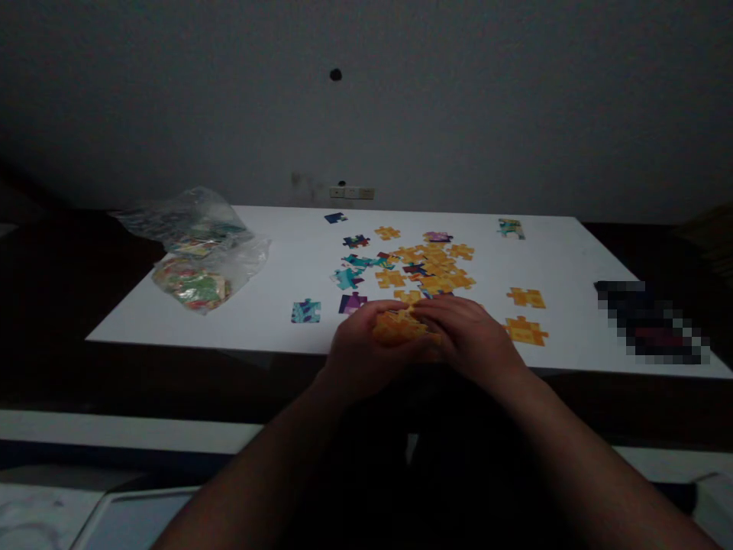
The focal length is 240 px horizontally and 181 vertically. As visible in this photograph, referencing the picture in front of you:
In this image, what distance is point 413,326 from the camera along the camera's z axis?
0.275 metres

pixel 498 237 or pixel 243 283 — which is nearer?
pixel 243 283

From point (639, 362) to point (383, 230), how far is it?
1.607ft

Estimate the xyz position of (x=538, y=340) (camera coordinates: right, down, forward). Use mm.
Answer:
(247, 125, 359)

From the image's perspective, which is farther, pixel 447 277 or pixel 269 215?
pixel 269 215

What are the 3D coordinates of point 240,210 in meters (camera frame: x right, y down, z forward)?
(-0.318, -0.214, 0.573)

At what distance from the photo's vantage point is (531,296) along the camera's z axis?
416 mm

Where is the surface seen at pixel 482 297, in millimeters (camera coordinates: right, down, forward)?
(193, 50, 409)

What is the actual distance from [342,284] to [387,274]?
0.087m

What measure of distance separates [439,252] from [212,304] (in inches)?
16.80

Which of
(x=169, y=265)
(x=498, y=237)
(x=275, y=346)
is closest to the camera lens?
(x=275, y=346)

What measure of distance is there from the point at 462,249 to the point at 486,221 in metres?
0.144

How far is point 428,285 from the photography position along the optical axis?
0.419 meters

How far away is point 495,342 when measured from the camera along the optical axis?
27.7cm

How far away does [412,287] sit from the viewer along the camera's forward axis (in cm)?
41.6

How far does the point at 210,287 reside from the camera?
1.181 feet

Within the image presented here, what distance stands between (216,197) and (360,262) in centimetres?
27.5

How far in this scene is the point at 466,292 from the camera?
0.414 metres

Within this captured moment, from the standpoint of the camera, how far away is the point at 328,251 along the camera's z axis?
0.468 m

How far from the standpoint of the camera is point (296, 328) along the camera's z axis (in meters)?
0.353

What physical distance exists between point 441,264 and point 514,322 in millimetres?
165

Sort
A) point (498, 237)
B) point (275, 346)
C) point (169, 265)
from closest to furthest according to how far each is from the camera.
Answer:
point (275, 346) → point (169, 265) → point (498, 237)

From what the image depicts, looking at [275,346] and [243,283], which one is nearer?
[275,346]
